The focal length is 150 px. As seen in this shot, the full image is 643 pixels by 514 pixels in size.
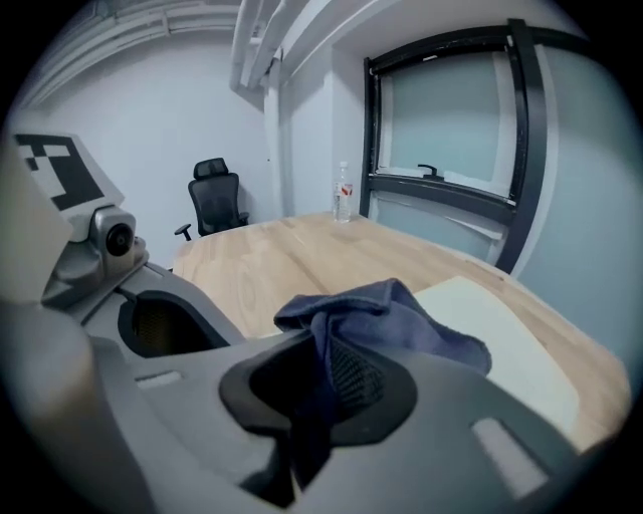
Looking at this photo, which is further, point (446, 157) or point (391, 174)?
point (391, 174)

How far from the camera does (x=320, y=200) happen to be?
1057mm

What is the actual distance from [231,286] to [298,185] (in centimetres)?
129.7

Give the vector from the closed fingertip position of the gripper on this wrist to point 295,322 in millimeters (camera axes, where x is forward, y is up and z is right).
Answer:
(13, -2, -15)

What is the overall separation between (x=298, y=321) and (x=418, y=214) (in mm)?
949

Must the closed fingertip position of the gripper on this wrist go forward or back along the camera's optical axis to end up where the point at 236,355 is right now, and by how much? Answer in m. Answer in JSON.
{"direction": "back", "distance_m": 0.049}

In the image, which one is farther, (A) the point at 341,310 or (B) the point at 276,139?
(B) the point at 276,139

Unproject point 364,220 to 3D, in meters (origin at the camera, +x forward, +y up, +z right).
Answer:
(0.627, 0.156, 0.177)

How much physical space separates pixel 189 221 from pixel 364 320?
204.0 centimetres

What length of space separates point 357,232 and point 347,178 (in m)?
0.21

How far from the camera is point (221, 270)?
1.031ft

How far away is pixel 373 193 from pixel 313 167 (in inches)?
18.62

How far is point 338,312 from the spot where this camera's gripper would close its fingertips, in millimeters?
22

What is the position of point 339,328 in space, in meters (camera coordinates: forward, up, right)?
(0.105, -0.053, 0.012)

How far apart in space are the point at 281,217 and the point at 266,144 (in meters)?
0.72

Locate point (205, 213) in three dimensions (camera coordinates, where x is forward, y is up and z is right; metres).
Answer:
(1.264, 0.434, -1.165)

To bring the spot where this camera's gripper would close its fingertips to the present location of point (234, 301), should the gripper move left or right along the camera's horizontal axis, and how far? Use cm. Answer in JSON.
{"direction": "left", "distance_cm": 14.3}

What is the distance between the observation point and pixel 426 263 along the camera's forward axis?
0.33m

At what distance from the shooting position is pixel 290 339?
9.0 centimetres

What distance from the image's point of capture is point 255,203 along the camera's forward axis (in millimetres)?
1658

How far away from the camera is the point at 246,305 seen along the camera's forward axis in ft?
0.74

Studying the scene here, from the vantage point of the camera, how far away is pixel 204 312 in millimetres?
86

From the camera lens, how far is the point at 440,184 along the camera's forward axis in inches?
23.61

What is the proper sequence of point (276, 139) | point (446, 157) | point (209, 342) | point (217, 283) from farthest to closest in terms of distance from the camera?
point (276, 139) > point (446, 157) > point (217, 283) > point (209, 342)

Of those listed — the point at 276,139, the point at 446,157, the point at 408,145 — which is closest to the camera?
the point at 446,157

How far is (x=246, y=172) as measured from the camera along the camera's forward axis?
1.46 meters

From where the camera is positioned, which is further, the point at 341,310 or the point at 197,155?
the point at 197,155
